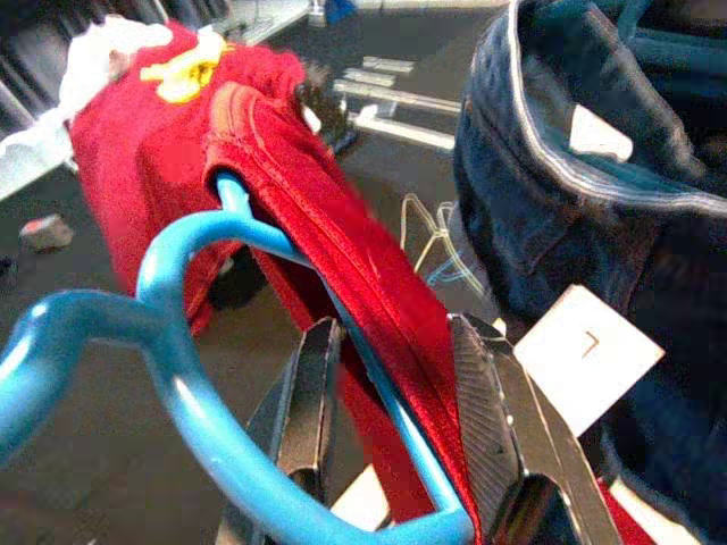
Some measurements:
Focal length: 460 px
> Check whether the distance from the camera to point (259, 175) is below 7 inches. (Y/N)
Y
> Check whether the distance from the camera to point (261, 187) is below 2 inches. (Y/N)
N
> Check whether the distance from the camera to point (247, 160) is below 2 inches. (Y/N)
N
> Check whether the distance from the camera to point (272, 413) is below 1 inch. (Y/N)
N
> Check whether the distance from the camera to point (361, 333) is below 2.6 inches. (Y/N)
N
